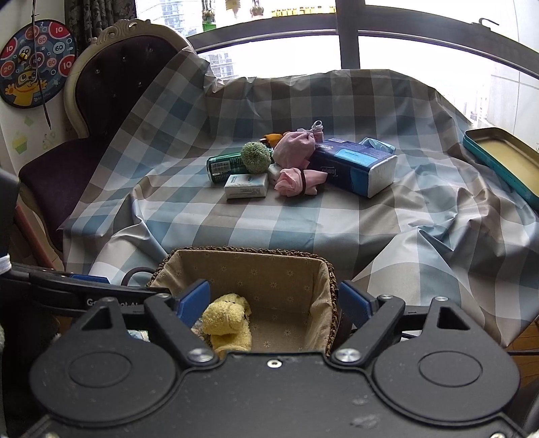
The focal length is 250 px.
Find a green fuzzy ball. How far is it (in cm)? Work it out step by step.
Location: (255, 154)
Edge pixels: (255, 141), (255, 173)
Span in pixels = 173 - 141 = 32 px
Real span ≈ 6.0 cm
Depth = focal length · real span / span in pixels = 250 · 6.0 / 32 = 46.9 cm
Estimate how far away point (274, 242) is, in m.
0.356
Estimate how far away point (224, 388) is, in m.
0.045
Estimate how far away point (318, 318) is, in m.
0.268
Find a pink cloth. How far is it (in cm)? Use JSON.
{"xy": [292, 151], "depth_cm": 43.6}
